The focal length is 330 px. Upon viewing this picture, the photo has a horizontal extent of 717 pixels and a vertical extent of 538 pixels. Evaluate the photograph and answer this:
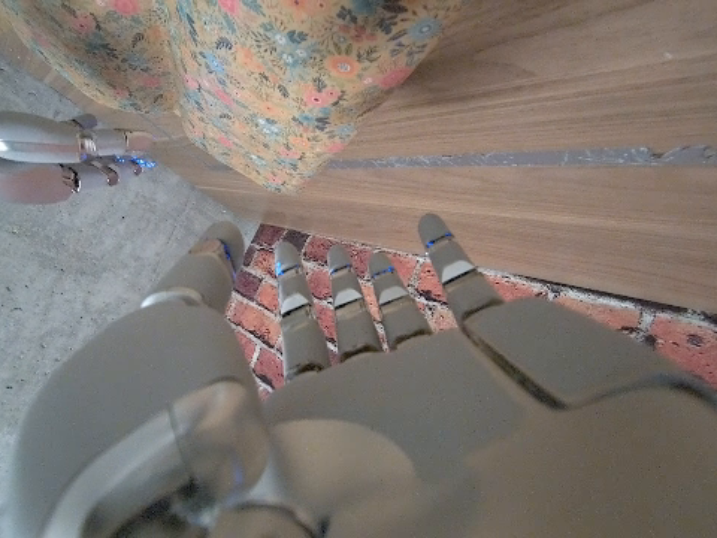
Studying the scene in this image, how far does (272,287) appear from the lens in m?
0.802

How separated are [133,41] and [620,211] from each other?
471 mm

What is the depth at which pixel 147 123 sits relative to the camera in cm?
56.0

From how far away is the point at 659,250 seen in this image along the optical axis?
0.353 m

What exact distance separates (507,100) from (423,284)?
0.380 meters

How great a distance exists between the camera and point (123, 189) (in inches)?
28.04

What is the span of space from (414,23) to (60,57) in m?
0.424

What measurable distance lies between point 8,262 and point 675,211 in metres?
0.982

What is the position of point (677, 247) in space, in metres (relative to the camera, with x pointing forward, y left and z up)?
(0.339, -0.277, 0.017)

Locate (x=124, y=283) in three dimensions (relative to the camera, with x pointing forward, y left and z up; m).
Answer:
(0.747, 0.579, -0.032)

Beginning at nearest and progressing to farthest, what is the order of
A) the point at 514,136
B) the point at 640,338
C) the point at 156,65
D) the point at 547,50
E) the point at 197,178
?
the point at 547,50, the point at 514,136, the point at 156,65, the point at 640,338, the point at 197,178

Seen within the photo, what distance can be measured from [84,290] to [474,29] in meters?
0.860

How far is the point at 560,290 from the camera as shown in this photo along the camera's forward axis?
505mm

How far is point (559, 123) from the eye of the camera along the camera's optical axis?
25.8 cm

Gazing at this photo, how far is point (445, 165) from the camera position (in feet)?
1.149

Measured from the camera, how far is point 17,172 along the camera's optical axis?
0.228 meters

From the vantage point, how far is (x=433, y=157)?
345mm

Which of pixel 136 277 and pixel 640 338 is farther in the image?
pixel 136 277

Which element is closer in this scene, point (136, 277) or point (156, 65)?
point (156, 65)

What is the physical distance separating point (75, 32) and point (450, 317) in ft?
1.905

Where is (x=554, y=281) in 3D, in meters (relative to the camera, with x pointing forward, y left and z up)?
(0.506, -0.267, -0.017)

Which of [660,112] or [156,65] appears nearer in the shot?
[660,112]

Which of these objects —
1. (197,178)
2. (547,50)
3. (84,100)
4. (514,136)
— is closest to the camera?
(547,50)
